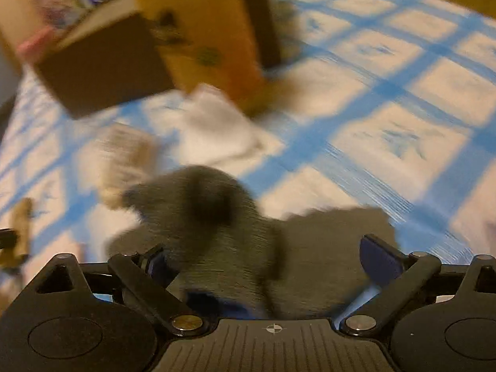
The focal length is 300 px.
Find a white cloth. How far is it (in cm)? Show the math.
Pixel: (215, 133)
Endpoints: (218, 89), (218, 163)
Size in the image = 163 - 89 = 74 px
True size ≈ 6.5 cm
Depth = focal length * true size / size in the image = 300 * 6.5 / 74 = 26.4 cm
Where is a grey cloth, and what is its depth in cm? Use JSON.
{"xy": [299, 266], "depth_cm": 16.5}
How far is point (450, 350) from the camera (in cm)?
4.3
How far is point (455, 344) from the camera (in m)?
0.044
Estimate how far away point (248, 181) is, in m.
0.238
